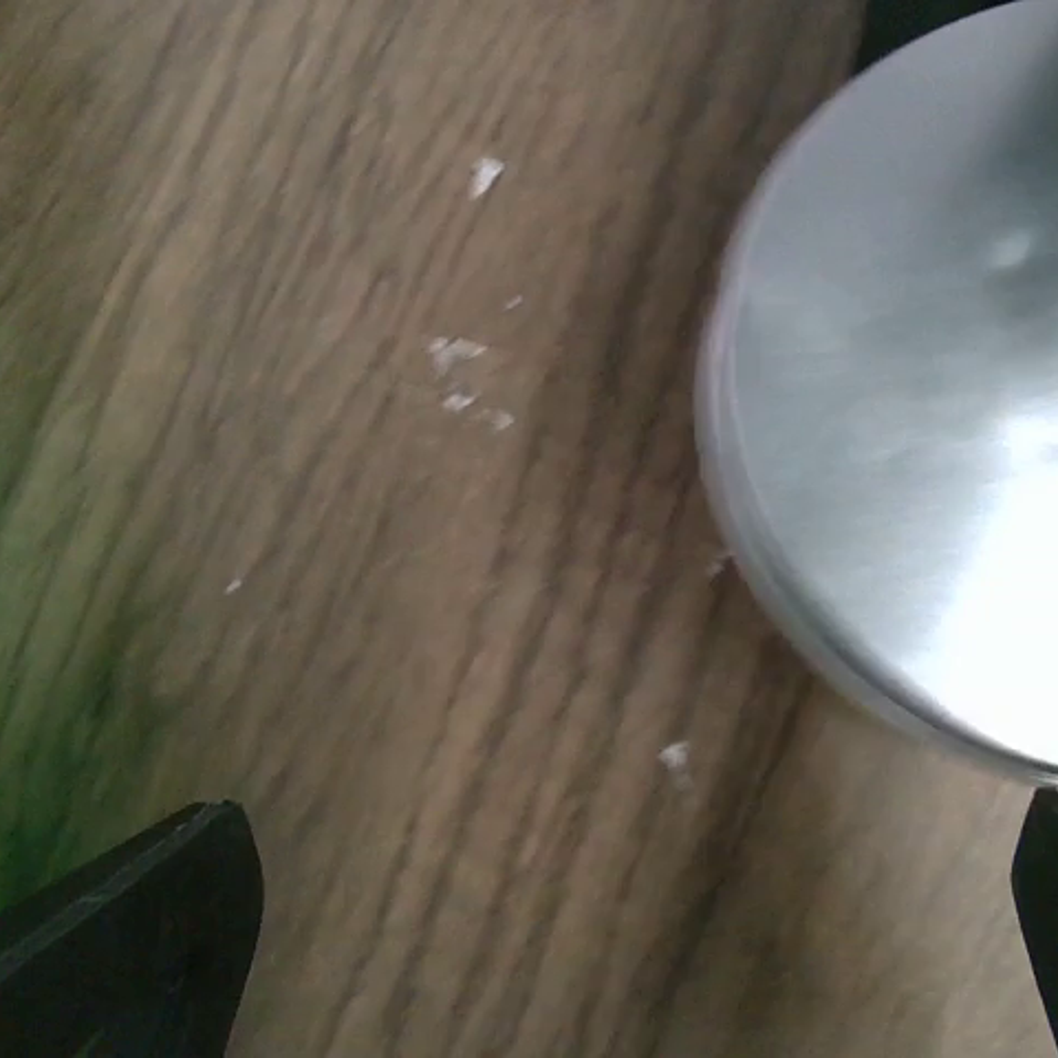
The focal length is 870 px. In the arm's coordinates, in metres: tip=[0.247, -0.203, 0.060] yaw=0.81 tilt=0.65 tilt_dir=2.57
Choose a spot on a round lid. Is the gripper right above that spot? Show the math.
Round lid: at (1012, 397)
Going straight down, the gripper lands at: (682, 804)
Error right in the image ≈ 0.039 m
Error up in the image ≈ 0.044 m
Image right, in the arm's axes = (cos(yaw), sin(yaw)) = (cos(0.81), sin(0.81)) = (0.689, 0.724)
Image up, in the arm's axes = (-sin(yaw), cos(yaw)) = (-0.724, 0.689)
Move = error right × image right + error up × image up = 0.039 × (0.689, 0.724) + 0.044 × (-0.724, 0.689) = (-0.005, 0.059) m
Goal = tip + move = (0.247, -0.203) + (-0.005, 0.059) = (0.242, -0.144) m
Distance to move = √((-0.005)² + 0.059²) = 0.059 m
Lined up (within 0.02 m)? 0.059 ≥ 0.02, so no
